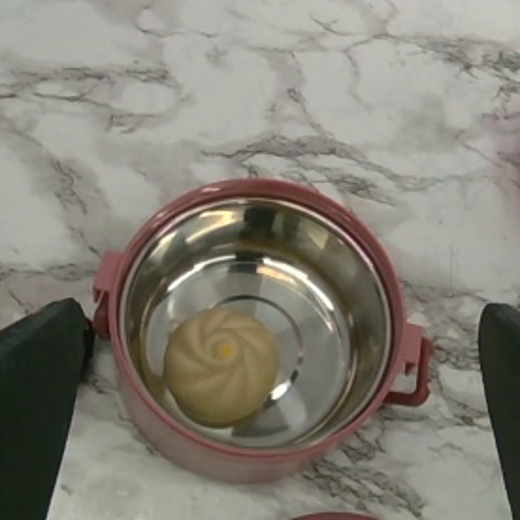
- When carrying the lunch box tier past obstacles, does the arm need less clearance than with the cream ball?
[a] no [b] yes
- a
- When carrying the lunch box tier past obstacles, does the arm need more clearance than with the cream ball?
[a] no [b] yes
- b
